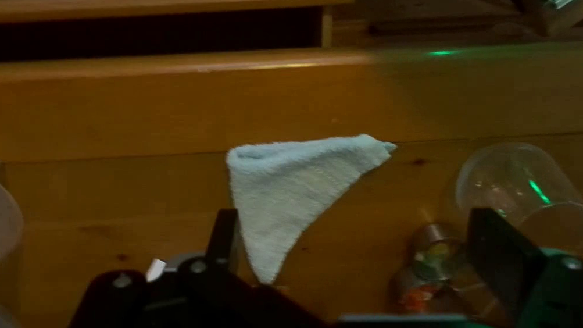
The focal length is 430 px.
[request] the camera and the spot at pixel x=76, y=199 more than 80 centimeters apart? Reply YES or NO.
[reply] NO
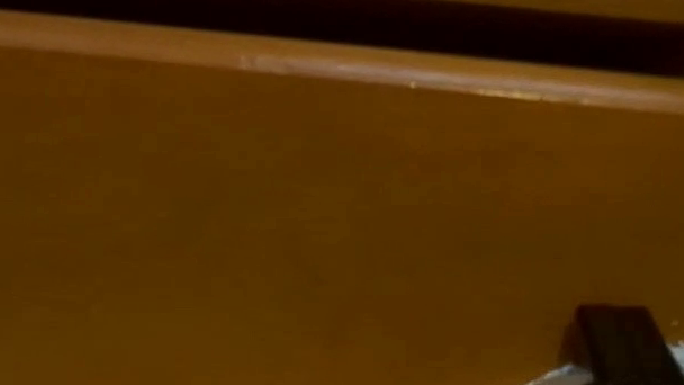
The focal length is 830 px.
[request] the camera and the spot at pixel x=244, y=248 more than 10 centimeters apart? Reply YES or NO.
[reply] YES
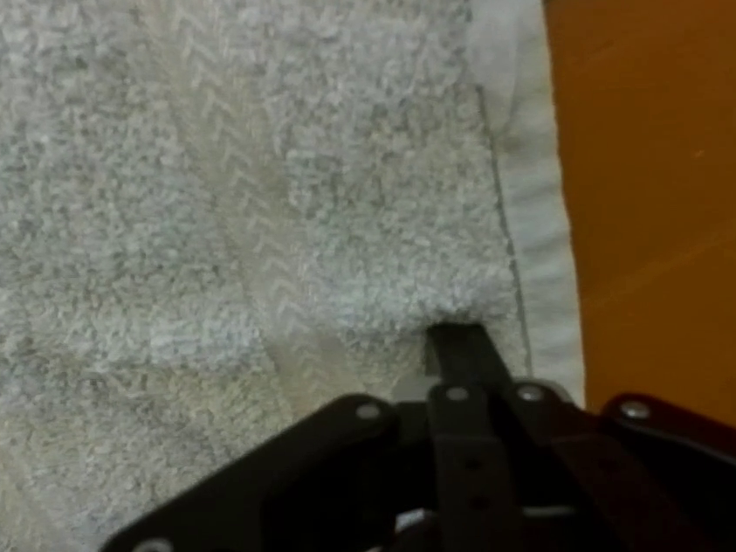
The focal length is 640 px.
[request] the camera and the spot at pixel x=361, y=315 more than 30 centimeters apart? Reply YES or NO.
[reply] NO
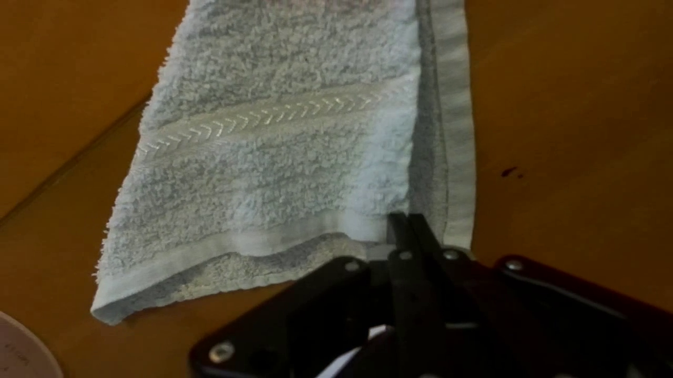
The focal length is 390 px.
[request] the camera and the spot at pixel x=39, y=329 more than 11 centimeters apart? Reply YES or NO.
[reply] YES
